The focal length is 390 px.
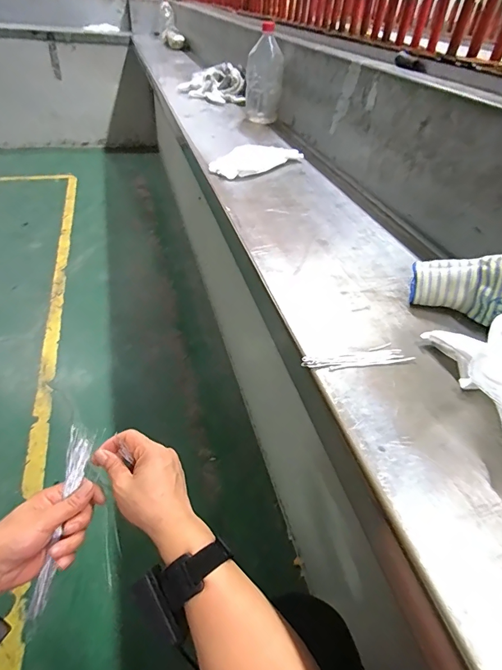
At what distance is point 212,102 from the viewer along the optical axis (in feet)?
3.894

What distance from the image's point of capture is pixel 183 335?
1335 mm

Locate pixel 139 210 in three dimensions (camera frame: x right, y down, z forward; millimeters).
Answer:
(-574, -641, 1986)

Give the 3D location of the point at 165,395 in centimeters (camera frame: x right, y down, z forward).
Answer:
(-25.9, 18.4, 117.5)

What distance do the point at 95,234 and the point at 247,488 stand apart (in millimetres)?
1388

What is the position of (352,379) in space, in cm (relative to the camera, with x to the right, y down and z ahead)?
(9.4, 4.1, 35.7)

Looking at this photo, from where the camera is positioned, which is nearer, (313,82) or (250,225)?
(250,225)

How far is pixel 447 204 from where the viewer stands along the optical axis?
52.3 cm

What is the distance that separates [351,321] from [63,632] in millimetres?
781

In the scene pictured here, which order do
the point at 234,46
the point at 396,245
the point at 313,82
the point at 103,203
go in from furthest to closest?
the point at 103,203, the point at 234,46, the point at 313,82, the point at 396,245

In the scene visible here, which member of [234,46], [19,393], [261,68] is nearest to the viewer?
[261,68]

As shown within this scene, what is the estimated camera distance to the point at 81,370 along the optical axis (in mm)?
1223

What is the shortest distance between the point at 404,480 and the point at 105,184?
235.2cm

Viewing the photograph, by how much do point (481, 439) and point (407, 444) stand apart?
0.063 metres

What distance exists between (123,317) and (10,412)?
47.1 cm

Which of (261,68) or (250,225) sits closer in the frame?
(250,225)

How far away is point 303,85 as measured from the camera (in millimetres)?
869

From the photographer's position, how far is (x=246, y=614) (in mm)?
334

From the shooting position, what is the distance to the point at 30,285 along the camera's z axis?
1.475 meters

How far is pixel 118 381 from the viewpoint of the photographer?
3.975 ft

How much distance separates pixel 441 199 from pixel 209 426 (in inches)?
31.68

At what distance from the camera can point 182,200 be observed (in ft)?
7.426

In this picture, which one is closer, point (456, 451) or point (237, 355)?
point (456, 451)
